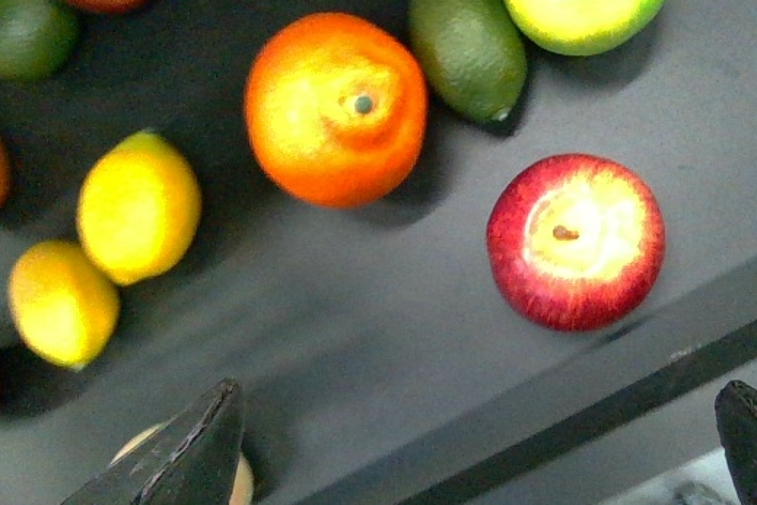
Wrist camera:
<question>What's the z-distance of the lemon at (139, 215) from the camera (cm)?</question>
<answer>32.5 cm</answer>
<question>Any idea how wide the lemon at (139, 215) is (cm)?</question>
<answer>8.0 cm</answer>
